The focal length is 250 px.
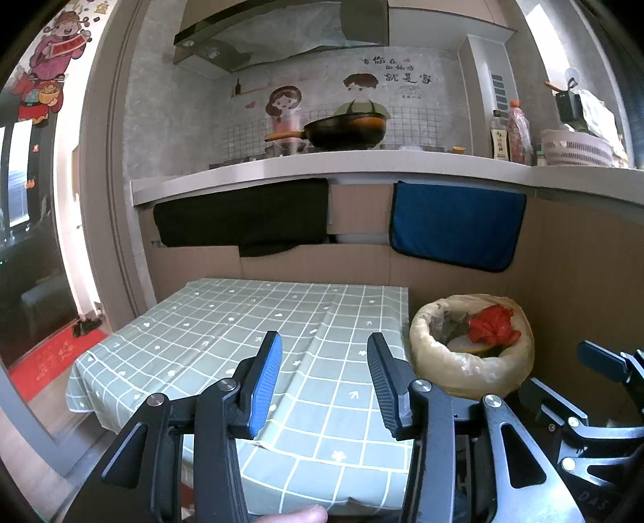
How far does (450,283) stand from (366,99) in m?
0.911

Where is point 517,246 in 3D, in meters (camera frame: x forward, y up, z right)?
(0.512, 0.067, 0.525)

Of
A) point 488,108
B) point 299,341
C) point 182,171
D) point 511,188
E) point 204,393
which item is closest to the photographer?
point 204,393

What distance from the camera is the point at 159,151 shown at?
32.21 inches

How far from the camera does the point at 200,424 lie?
0.055 meters

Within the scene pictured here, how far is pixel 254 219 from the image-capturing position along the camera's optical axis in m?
0.653

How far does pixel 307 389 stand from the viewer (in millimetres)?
306

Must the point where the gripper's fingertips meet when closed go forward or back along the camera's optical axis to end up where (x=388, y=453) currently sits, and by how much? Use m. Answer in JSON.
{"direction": "forward", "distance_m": 0.072}

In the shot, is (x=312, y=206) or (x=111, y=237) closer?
(x=312, y=206)

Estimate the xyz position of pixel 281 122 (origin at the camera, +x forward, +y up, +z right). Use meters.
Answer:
(1.065, 0.749, -0.204)

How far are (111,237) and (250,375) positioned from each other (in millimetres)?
977

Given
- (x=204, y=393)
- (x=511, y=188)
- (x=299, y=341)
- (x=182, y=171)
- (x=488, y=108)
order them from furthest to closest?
(x=182, y=171), (x=488, y=108), (x=511, y=188), (x=299, y=341), (x=204, y=393)

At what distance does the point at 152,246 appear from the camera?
0.801m

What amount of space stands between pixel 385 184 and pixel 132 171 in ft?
3.059

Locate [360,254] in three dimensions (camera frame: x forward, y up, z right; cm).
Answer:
(63.3, 4.4, 9.8)

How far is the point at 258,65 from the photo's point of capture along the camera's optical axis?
96.2cm

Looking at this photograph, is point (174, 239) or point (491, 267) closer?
point (491, 267)

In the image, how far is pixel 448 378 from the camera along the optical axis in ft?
1.019

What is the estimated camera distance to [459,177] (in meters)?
0.509

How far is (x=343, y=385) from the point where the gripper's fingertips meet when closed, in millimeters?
221

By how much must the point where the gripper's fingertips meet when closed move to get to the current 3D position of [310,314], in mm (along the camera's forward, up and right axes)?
(385, -55, -26)

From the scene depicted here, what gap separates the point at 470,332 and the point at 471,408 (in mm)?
405

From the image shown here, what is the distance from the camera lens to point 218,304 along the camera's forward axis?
56.2cm

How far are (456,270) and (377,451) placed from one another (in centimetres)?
51.5

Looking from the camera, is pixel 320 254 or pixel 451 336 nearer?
pixel 451 336

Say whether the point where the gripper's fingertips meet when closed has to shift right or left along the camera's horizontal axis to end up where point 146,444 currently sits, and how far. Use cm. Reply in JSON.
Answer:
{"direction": "left", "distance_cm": 4.9}

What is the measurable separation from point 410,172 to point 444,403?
56.8 centimetres
